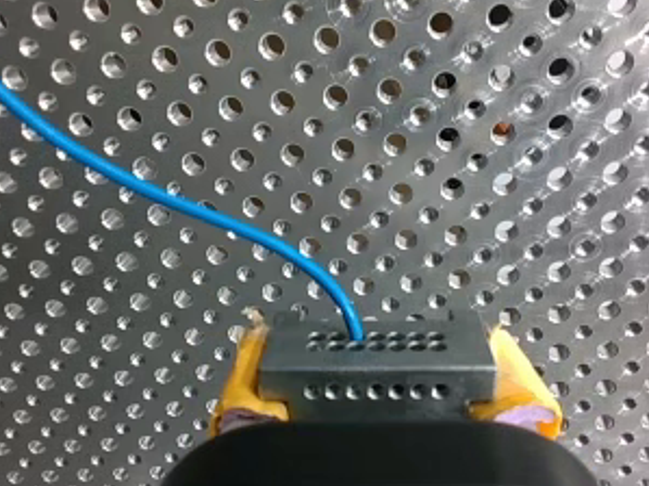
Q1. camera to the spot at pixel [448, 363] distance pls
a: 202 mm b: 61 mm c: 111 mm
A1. c

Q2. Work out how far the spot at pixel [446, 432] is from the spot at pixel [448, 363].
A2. 29 mm.

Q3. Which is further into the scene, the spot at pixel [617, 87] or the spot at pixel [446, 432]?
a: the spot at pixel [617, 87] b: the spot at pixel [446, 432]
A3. a

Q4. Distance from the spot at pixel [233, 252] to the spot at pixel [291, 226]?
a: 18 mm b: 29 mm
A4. b

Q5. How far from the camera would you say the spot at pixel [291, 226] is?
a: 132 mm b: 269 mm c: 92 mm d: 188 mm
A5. b

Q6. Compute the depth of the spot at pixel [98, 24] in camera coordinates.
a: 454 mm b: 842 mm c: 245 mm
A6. c

